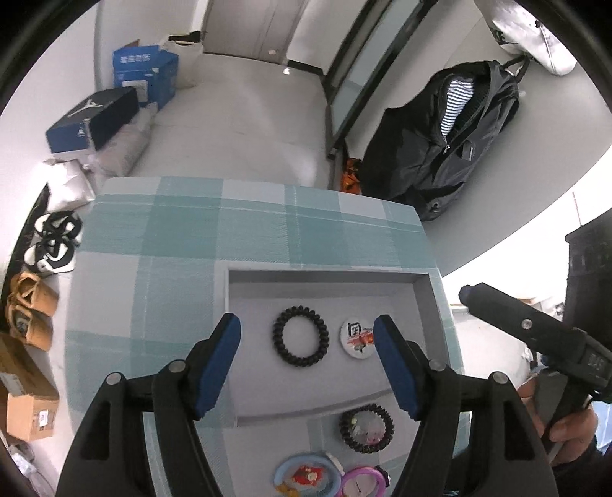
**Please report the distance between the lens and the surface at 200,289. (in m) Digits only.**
0.189

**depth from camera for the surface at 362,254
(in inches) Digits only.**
10.6

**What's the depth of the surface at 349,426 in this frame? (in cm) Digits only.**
16.8

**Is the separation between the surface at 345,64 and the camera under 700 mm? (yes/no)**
No

